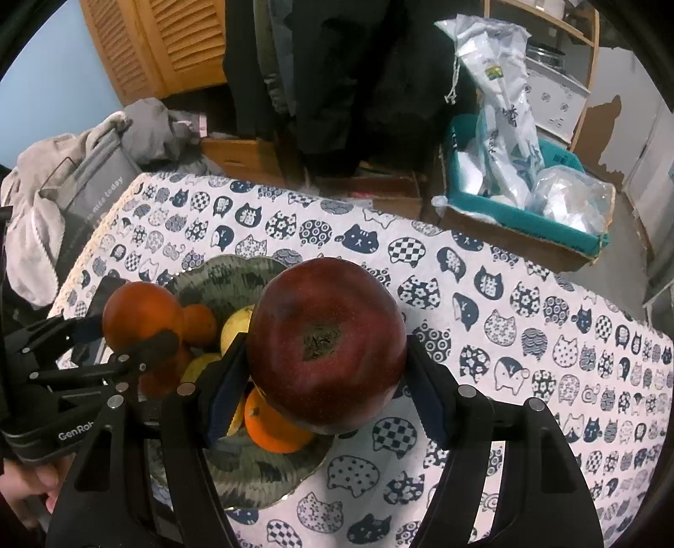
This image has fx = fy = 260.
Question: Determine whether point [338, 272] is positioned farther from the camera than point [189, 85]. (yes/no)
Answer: No.

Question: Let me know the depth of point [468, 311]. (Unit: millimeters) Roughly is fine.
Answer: 230 mm.

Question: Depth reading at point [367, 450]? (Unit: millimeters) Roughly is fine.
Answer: 172 mm.

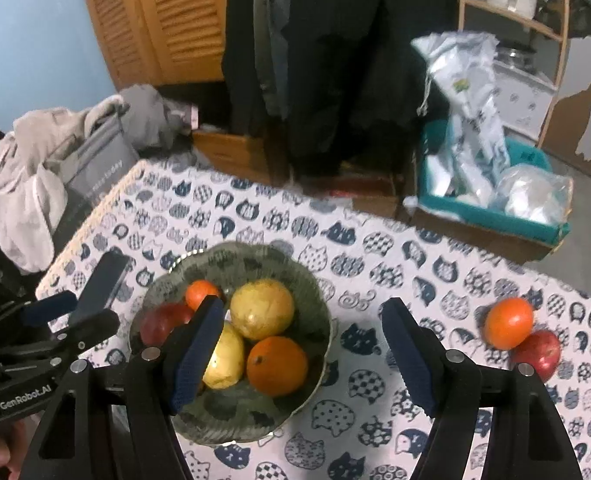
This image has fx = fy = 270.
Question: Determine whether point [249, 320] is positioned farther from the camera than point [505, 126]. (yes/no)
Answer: No.

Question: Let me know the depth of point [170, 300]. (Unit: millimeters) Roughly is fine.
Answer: 340 mm.

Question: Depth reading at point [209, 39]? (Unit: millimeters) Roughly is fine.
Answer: 554 mm.

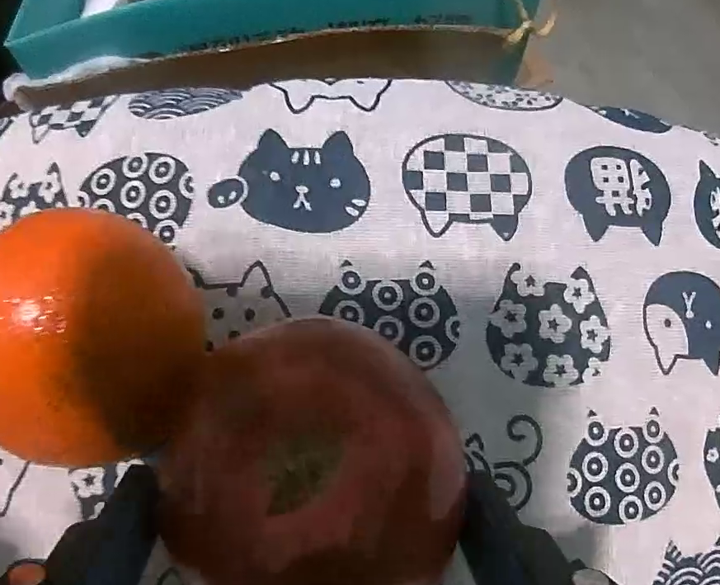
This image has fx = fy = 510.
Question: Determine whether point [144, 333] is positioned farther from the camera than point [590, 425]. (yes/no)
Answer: No.

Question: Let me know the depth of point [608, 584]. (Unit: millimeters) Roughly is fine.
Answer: 70 mm.

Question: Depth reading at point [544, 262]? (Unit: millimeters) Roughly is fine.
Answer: 150 mm.

